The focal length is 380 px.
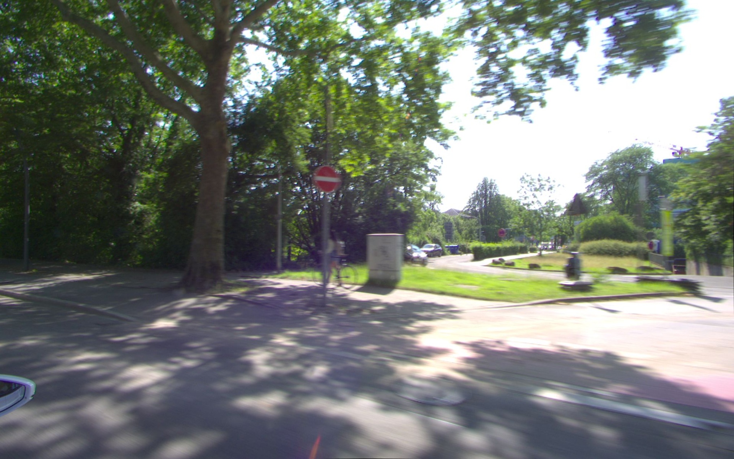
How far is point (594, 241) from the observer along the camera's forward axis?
159ft

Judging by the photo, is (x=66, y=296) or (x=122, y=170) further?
(x=122, y=170)

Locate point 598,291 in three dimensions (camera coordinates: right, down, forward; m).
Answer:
(6.46, 1.47, 10.48)

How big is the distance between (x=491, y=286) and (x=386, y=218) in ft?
39.2

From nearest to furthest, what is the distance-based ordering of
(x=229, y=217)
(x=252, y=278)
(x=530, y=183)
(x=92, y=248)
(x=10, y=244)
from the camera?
(x=252, y=278)
(x=229, y=217)
(x=92, y=248)
(x=10, y=244)
(x=530, y=183)

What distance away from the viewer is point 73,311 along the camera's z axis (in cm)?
829

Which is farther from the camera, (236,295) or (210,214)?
(210,214)

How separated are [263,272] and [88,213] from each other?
48.2 feet

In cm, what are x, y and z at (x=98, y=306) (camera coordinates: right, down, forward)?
(-607, 151, 848)

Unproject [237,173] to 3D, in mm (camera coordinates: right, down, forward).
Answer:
(-5792, -2687, 16783)

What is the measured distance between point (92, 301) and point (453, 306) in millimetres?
8595

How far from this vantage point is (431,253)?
4434 cm

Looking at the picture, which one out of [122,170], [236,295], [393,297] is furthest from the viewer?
[122,170]

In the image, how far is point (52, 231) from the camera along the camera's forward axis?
80.0 ft

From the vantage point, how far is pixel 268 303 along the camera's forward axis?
848 cm

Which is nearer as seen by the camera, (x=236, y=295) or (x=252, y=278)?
(x=236, y=295)

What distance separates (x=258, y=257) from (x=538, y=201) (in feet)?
115

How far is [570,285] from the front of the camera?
10.5m

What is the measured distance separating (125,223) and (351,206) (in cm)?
1207

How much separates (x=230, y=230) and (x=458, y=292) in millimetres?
11757

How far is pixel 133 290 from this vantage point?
10.3 metres

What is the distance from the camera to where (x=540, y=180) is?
136ft

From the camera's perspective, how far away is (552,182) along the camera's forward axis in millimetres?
40358
